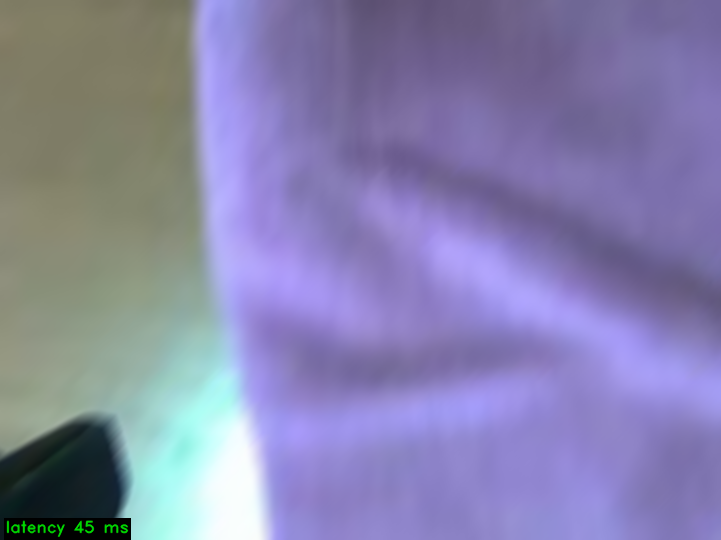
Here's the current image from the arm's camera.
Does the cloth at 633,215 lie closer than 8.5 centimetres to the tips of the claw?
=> No
